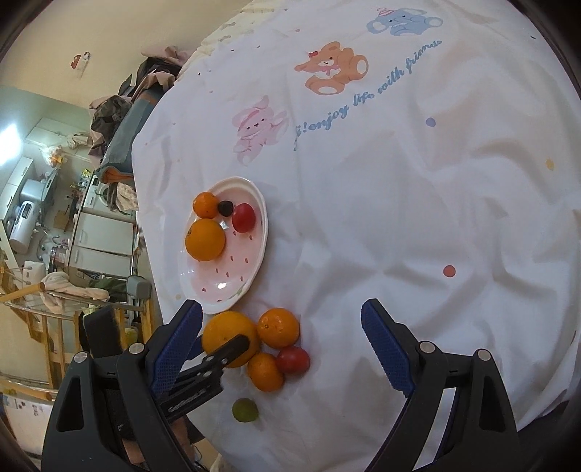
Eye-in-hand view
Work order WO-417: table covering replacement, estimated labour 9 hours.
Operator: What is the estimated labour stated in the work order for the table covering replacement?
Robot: The estimated labour is 9 hours.
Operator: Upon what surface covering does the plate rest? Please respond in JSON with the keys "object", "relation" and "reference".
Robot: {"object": "plate", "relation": "on", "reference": "white printed table covering"}
Operator: how far is it the plate near x=263, y=217 to the cloth near x=399, y=217
Robot: 15.5 centimetres.
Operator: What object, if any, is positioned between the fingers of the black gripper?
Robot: A round orange object
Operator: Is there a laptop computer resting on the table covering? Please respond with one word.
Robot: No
